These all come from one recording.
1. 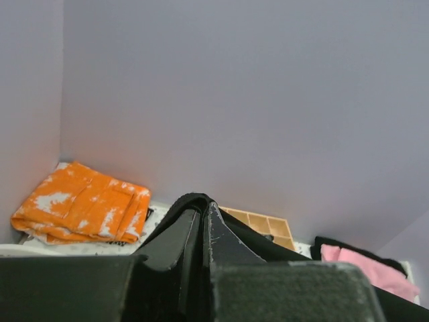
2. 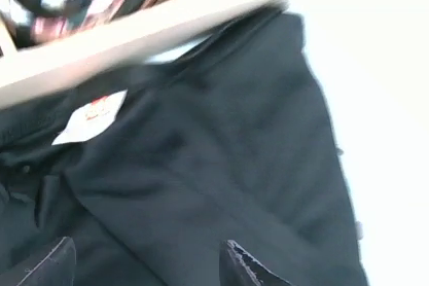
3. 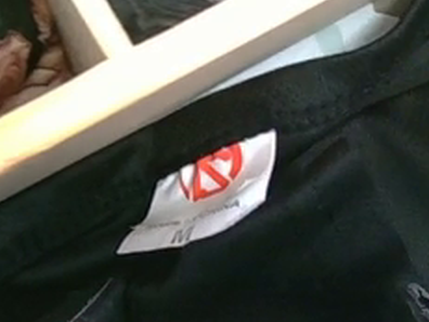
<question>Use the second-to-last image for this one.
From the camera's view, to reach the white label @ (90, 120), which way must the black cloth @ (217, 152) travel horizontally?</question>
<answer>left</answer>
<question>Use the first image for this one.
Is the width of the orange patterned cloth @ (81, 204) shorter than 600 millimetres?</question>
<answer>yes</answer>
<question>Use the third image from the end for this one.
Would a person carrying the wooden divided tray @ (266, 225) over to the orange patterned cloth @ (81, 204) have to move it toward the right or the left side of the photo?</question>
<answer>left</answer>
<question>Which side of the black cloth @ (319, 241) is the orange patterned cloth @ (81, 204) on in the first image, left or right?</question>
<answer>left</answer>
